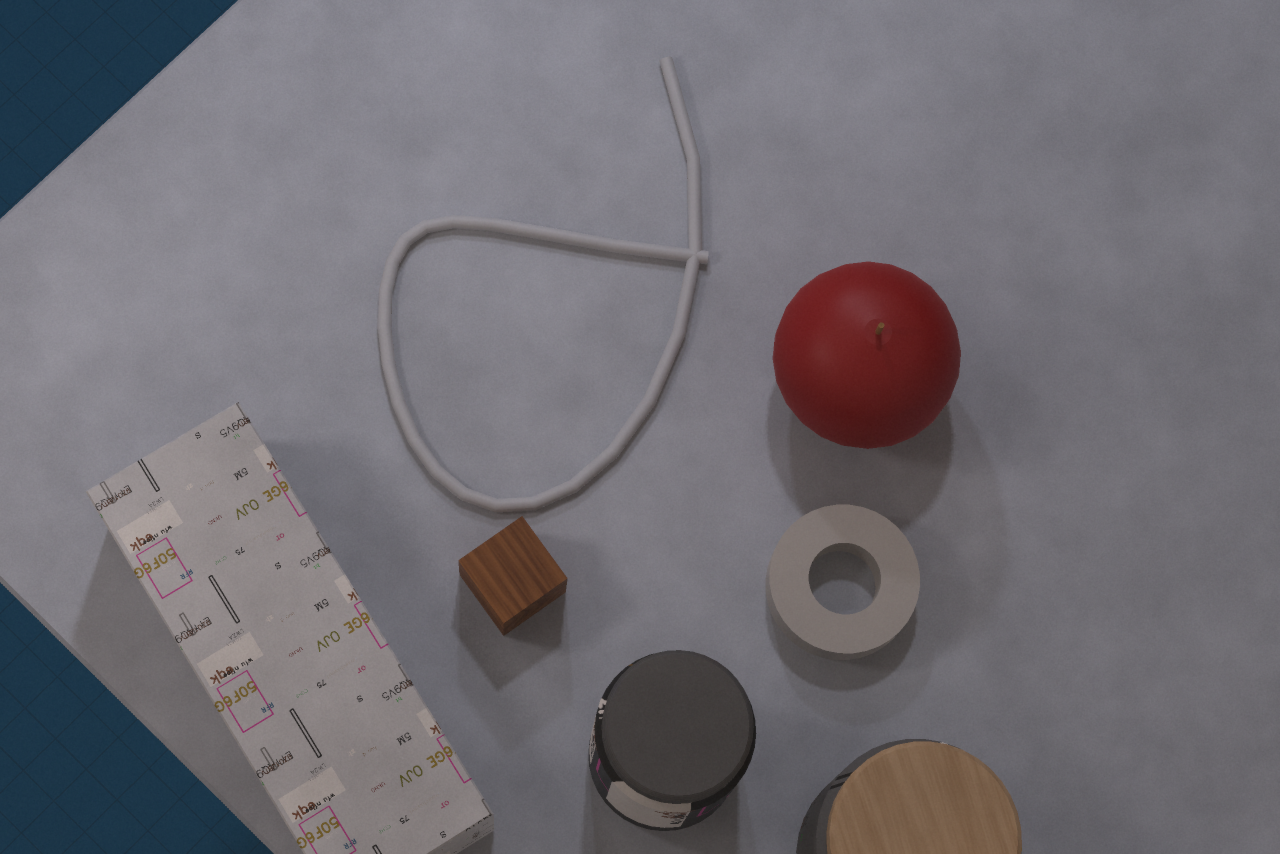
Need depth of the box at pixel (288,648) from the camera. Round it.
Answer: 44in
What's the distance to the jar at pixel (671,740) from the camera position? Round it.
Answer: 43in
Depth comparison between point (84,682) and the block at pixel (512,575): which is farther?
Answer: point (84,682)
